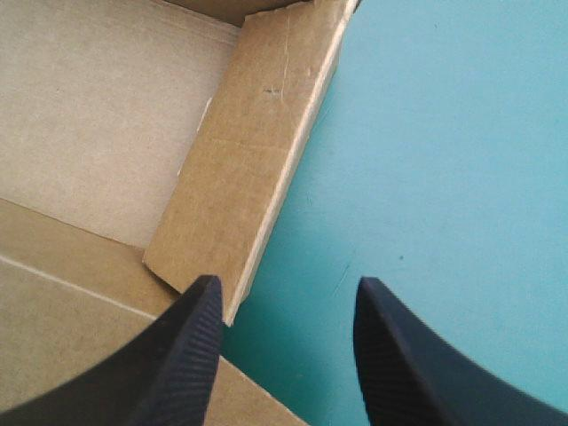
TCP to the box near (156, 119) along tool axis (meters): 0.21
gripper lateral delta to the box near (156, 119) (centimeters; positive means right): -9
